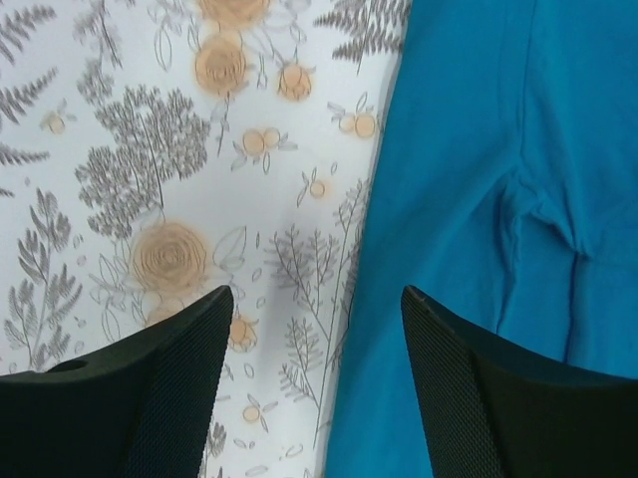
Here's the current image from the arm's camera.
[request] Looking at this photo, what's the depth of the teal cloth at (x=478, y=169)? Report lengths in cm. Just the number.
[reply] 21.4
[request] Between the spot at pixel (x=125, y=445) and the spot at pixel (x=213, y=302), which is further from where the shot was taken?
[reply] spot at pixel (x=213, y=302)
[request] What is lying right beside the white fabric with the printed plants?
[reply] A plain blue-teal cloth.
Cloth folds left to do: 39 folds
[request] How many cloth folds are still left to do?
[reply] There are 39 folds left to do.
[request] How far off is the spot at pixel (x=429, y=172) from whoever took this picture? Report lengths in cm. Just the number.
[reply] 21.3
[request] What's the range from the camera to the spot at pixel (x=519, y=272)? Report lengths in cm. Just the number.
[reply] 21.8
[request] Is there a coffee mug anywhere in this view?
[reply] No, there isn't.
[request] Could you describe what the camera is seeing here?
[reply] The camera looks down at a white fabric printed with grey leaves and peach-coloured circles on the left, and a plain blue-teal cloth with some folds on the right. Two dark gripper fingers reach in from the bottom corners, and nothing is held between them.
